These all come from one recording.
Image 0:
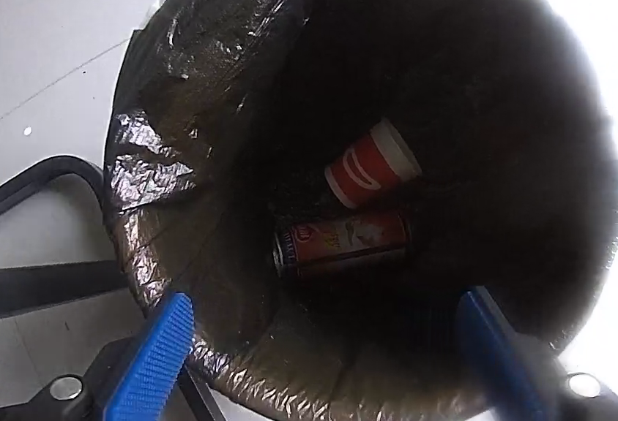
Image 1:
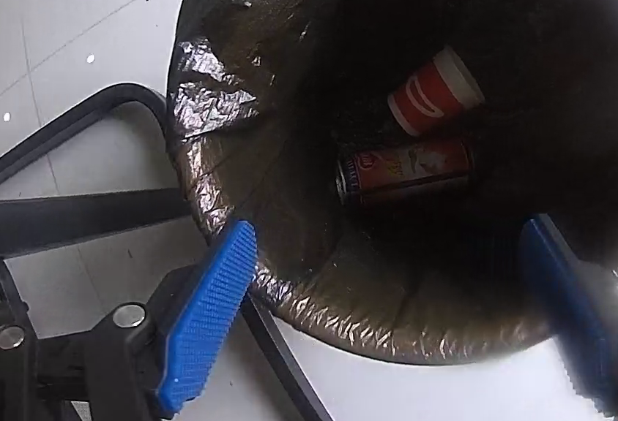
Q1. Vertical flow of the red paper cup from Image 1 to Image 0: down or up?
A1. down

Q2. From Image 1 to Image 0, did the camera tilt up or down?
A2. up

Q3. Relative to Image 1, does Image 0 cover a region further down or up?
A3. up

